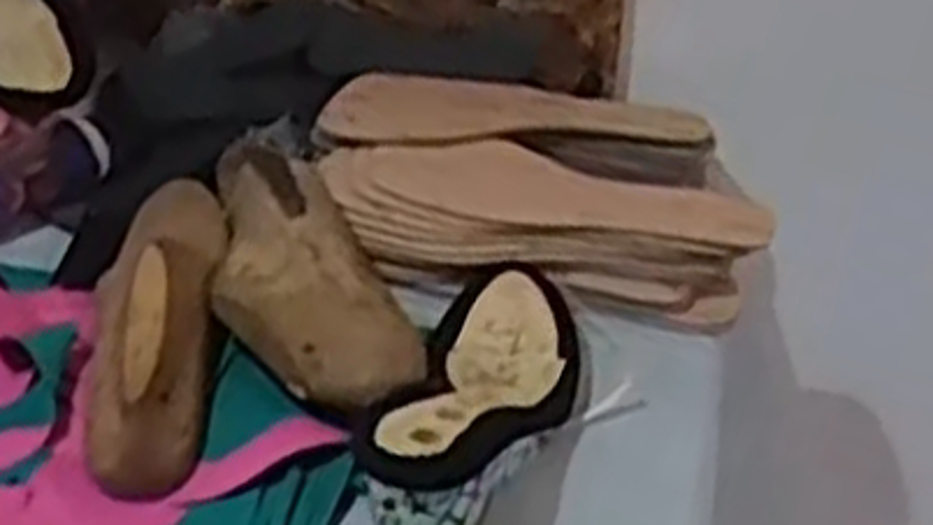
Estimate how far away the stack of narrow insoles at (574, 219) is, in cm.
96.6
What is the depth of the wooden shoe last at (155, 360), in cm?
85.9
